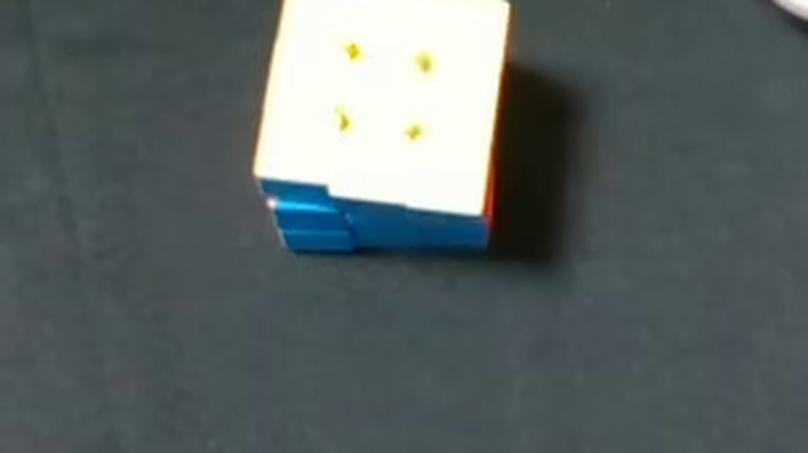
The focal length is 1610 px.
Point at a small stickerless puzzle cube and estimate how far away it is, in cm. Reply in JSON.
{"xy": [385, 86], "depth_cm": 39.0}
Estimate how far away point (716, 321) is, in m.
0.437
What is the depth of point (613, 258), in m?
0.441
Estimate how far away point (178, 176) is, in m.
0.442
